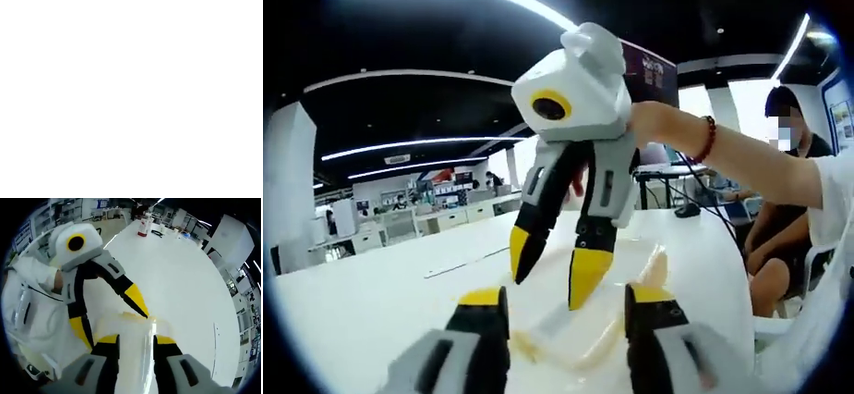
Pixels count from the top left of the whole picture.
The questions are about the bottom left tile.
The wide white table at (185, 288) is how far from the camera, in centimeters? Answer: 30.0 centimeters
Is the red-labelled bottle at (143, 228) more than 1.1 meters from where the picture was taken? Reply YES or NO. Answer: NO
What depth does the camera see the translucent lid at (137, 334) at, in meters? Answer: 0.194 meters
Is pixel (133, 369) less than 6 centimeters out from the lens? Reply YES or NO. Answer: NO
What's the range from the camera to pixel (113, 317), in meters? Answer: 0.207 meters
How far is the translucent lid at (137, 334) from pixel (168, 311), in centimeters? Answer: 11.5 centimeters
